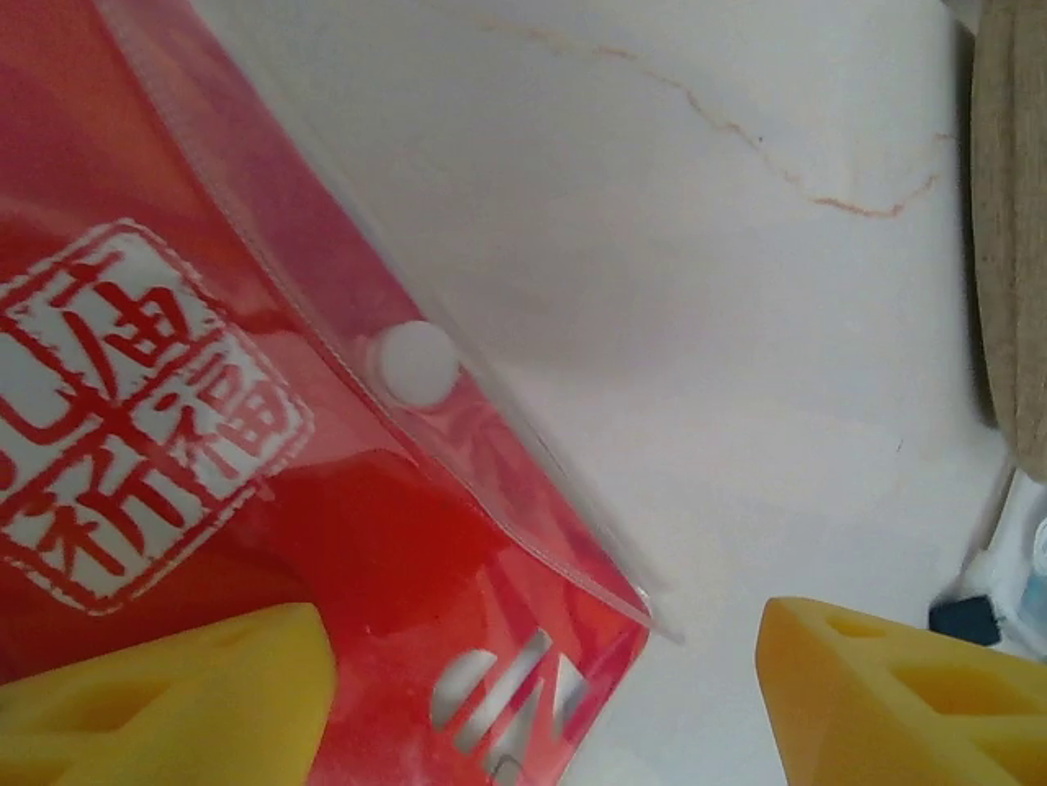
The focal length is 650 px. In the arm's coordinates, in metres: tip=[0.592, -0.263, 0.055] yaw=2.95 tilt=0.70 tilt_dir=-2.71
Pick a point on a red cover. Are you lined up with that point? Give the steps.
Red cover: at (205, 470)
Where the gripper would land if lowered vertically: (484, 595)
Error right in the image ≈ -0.041 m
Error up in the image ≈ 0.026 m
Image right, in the arm's axes = (cos(yaw), sin(yaw)) = (cos(2.95), sin(2.95)) = (-0.982, 0.190)
Image up, in the arm's axes = (-sin(yaw), cos(yaw)) = (-0.190, -0.982)
Move = error right × image right + error up × image up = -0.041 × (-0.982, 0.190) + 0.026 × (-0.190, -0.982) = (0.035, -0.033) m
New position = tip + move = (0.592, -0.263) + (0.035, -0.033) = (0.627, -0.296) m
Length of the move = √(0.035² + (-0.033)²) = 0.048 m
Lined up (within 0.02 m)? 0.048 ≥ 0.02, so no
